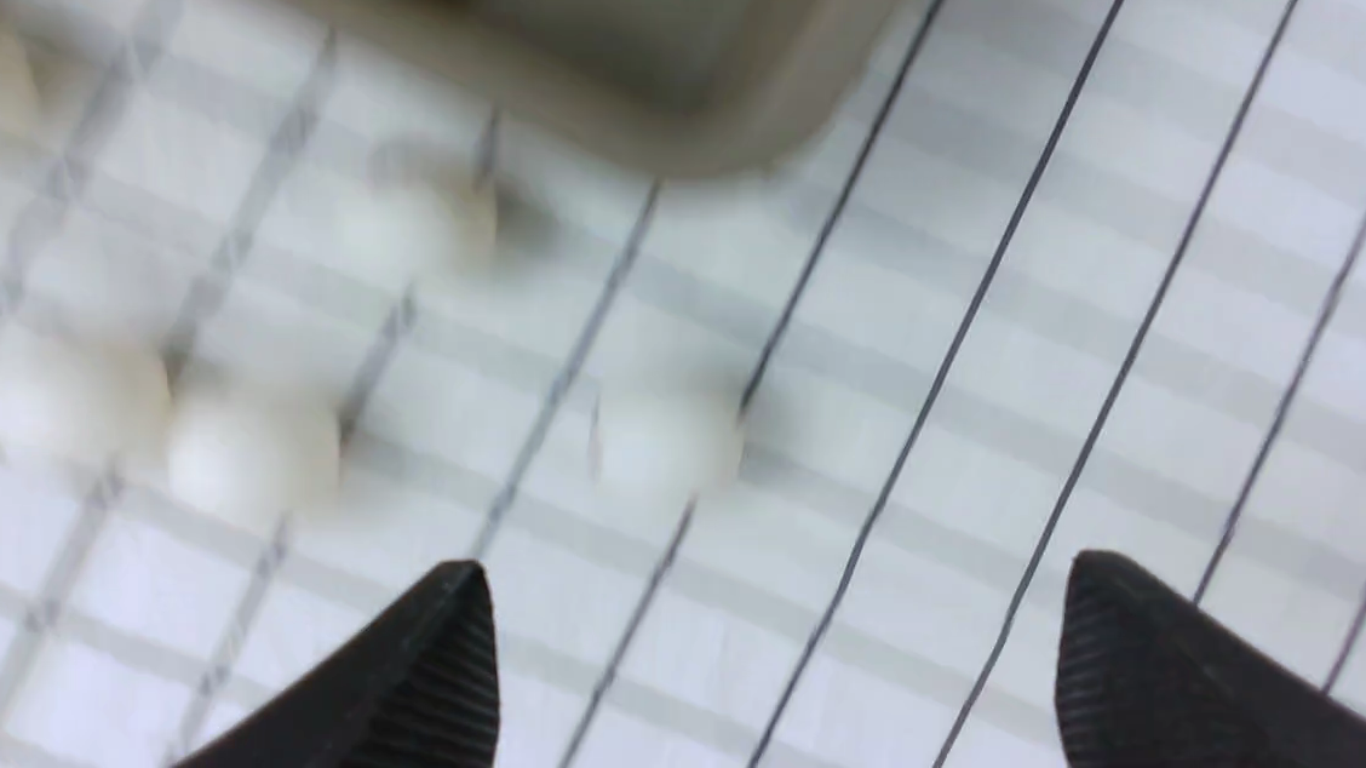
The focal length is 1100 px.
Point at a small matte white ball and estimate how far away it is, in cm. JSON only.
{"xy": [253, 433], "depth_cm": 28.9}
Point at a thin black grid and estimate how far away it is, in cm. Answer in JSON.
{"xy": [1286, 396], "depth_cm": 32.3}
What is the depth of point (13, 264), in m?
0.290
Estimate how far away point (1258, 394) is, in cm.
32.2
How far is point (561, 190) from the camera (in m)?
0.302
